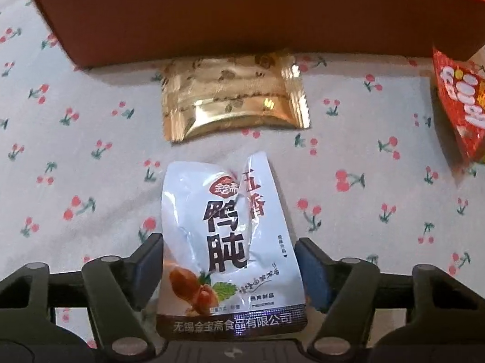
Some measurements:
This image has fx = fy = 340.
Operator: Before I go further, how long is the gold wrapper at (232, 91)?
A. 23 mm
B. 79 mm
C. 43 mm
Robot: B.
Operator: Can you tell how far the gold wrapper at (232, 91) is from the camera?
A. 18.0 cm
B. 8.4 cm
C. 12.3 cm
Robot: A.
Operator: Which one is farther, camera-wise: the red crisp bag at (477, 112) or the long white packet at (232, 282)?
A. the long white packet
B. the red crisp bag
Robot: B.
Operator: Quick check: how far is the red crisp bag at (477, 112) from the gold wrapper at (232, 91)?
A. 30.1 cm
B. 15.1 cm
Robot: B.
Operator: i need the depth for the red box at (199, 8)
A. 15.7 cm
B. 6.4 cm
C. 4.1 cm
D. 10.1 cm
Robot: A.
